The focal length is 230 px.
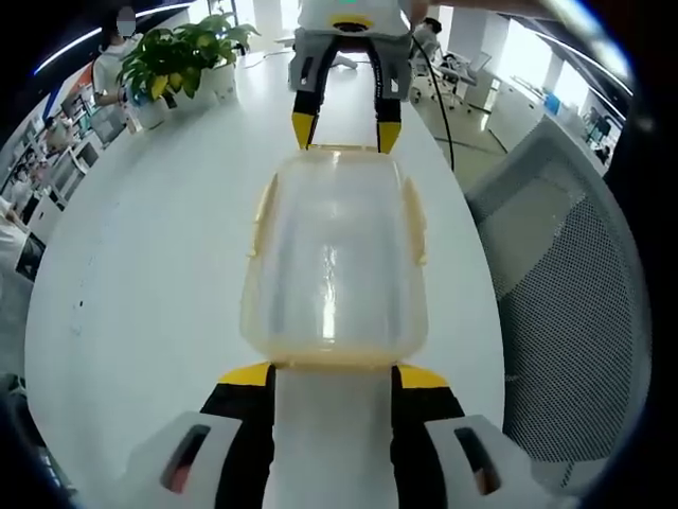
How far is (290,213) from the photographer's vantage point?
0.192 metres

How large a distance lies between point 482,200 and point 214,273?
34.2 cm

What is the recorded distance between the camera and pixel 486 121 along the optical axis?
2.220 m

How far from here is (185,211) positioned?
253 millimetres

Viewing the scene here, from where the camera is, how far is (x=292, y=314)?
0.161 metres

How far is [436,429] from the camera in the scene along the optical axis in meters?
0.050

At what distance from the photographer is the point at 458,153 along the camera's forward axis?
173.7 centimetres

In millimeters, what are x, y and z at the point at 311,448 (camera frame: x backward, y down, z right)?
(-138, 153, -20)

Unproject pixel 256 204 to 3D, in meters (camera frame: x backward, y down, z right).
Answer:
(-0.254, -0.070, -0.096)

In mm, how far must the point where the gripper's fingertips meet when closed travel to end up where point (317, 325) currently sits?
35

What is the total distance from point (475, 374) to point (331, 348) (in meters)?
0.144

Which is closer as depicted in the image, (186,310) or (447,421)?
(447,421)

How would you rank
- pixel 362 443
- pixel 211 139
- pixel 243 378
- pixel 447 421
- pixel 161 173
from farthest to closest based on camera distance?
pixel 211 139
pixel 161 173
pixel 362 443
pixel 243 378
pixel 447 421

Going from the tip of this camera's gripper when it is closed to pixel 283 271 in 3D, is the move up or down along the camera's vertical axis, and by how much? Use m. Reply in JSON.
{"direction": "up", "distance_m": 0.043}

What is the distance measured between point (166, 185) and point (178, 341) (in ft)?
0.891

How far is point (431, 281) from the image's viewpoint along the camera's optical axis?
0.209 metres

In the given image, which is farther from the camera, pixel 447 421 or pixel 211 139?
pixel 211 139

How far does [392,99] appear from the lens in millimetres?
148

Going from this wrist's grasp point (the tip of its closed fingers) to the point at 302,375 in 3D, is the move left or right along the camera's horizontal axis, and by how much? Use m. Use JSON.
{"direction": "left", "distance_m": 0.026}

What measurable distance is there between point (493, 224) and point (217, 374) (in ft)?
1.188

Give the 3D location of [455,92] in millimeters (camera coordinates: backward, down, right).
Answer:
(-2394, -2658, 1860)

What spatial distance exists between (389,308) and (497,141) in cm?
313.3

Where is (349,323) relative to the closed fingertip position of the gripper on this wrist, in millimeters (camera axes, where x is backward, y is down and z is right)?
(-34, -6, 12)

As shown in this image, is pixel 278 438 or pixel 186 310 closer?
pixel 278 438

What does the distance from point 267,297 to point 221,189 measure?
0.194m

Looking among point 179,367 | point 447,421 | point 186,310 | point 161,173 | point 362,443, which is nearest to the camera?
point 447,421

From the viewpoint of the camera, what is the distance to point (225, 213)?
0.815 ft
